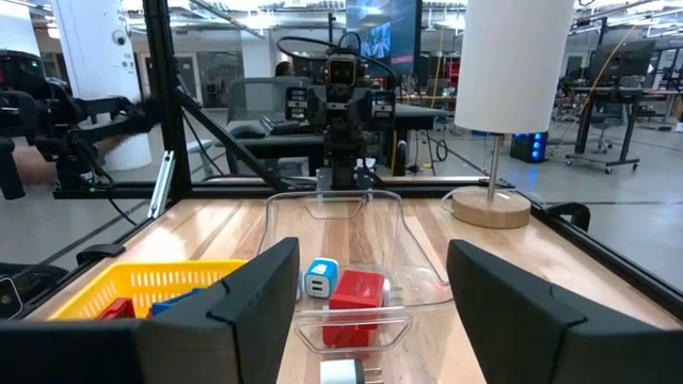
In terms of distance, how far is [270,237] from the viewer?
0.588 m

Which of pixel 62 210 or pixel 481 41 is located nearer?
pixel 481 41

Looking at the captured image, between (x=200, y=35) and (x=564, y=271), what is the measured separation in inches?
191.59

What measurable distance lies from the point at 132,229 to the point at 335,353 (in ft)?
1.543

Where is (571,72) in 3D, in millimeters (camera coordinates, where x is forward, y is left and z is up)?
(4276, -2861, 1530)

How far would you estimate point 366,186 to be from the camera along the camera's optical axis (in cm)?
77.1

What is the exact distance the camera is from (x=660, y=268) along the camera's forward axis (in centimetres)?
201.8

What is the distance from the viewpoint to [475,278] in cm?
8.7

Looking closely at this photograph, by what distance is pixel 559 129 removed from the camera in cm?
515.2

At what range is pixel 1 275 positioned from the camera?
1.229 feet

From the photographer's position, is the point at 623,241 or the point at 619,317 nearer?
the point at 619,317

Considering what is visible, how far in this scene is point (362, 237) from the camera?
0.588m

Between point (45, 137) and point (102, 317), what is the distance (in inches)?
23.29

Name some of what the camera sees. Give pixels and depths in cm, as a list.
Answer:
- red block (358, 290): 33.0 cm

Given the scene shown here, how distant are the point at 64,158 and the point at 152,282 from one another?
0.577m

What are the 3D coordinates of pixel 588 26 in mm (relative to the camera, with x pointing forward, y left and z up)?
(4195, -3019, 2066)

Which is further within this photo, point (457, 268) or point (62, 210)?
point (62, 210)

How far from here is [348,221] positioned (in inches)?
25.76
